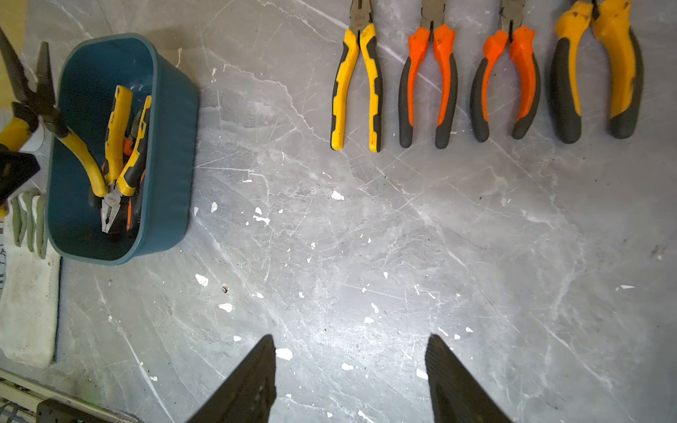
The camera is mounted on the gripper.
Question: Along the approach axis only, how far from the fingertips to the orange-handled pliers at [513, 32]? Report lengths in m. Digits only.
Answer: 0.197

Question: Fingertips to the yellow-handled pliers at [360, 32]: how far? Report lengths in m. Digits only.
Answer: 0.275

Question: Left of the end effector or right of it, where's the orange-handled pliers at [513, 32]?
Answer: right

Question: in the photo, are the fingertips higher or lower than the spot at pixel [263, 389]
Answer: higher

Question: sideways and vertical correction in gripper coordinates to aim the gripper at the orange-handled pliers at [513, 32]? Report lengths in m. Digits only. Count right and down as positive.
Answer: 0.148, -0.127

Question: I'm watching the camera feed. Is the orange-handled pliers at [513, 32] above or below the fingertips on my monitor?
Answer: above

